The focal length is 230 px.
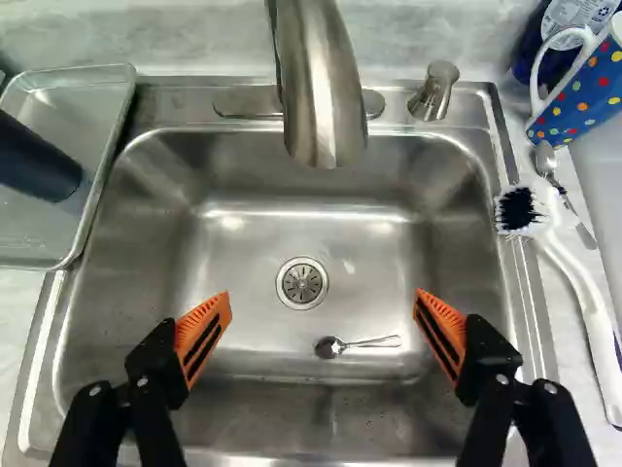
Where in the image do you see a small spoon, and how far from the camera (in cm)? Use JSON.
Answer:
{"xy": [355, 344], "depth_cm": 43.9}

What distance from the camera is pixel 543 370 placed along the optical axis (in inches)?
9.90

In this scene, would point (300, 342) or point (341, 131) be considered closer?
point (341, 131)

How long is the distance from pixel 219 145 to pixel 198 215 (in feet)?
0.598

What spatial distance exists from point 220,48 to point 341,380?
570 millimetres

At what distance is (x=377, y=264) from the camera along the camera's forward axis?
1.610 ft

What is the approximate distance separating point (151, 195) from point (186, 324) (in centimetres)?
36.3

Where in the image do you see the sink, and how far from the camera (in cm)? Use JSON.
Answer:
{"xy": [234, 257], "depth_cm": 50.1}

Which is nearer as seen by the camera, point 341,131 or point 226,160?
point 341,131

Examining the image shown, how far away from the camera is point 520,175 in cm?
32.2

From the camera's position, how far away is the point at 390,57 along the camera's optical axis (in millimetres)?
357

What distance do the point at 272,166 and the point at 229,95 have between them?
4.79 inches

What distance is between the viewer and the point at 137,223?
1.232ft

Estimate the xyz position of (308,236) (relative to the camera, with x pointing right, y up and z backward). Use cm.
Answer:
(-2.5, 1.4, -51.4)

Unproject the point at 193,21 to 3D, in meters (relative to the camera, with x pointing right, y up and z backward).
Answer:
(-0.178, 0.314, -0.320)

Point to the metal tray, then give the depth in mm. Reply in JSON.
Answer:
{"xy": [108, 102], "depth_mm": 360}

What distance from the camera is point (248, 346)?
0.444m

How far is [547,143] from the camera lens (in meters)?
0.315

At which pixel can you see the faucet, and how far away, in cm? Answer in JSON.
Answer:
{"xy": [326, 92], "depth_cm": 12.4}

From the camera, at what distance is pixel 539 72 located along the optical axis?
0.314 m

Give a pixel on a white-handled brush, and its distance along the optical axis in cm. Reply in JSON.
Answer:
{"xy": [582, 282], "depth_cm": 26.6}

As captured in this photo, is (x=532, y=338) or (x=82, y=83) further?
(x=82, y=83)
